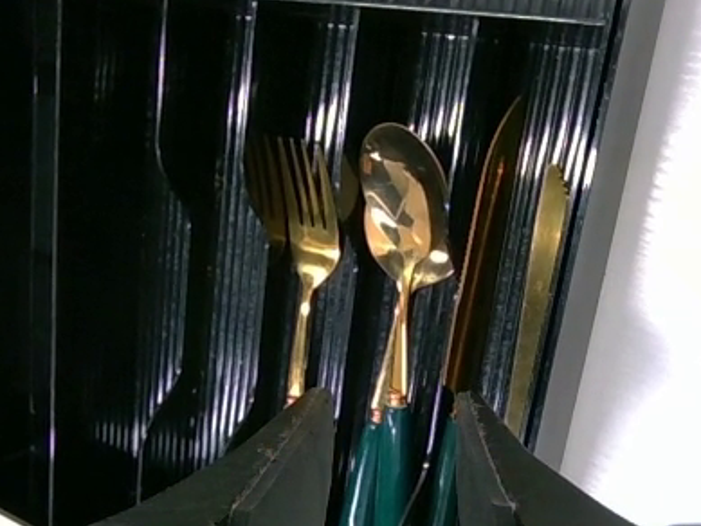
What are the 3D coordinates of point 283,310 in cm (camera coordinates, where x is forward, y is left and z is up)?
(30.1, 2.8, -2.0)

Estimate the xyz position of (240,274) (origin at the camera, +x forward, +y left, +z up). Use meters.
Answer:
(0.311, 0.047, -0.005)

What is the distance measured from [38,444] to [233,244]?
0.613 ft

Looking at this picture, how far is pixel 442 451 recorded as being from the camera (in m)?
0.261

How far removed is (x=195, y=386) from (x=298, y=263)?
3.38 inches

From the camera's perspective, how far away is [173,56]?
11.13 inches

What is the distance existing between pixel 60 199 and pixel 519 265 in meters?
0.188

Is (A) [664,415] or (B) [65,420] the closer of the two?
(A) [664,415]

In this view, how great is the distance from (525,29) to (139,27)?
170 millimetres

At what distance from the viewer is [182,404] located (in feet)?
1.079

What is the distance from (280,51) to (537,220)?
0.112 m

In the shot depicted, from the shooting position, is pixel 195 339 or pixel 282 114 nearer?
pixel 282 114

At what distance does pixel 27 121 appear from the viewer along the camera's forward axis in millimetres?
375

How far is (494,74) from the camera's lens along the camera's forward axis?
0.228 m

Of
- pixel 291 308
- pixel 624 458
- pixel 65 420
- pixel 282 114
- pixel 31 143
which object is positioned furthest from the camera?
pixel 31 143

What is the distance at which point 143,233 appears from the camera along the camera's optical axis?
33.8 cm

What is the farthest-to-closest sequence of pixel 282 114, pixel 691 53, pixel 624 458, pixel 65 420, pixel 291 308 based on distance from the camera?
pixel 65 420 → pixel 291 308 → pixel 282 114 → pixel 624 458 → pixel 691 53

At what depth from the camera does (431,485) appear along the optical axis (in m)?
0.264

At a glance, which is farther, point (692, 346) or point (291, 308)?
point (291, 308)

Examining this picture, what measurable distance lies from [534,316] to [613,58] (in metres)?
0.092

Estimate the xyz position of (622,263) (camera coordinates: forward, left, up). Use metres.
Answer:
(0.233, -0.092, 0.000)

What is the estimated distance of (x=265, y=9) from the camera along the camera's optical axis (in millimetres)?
256

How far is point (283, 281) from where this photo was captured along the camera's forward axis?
0.299 metres
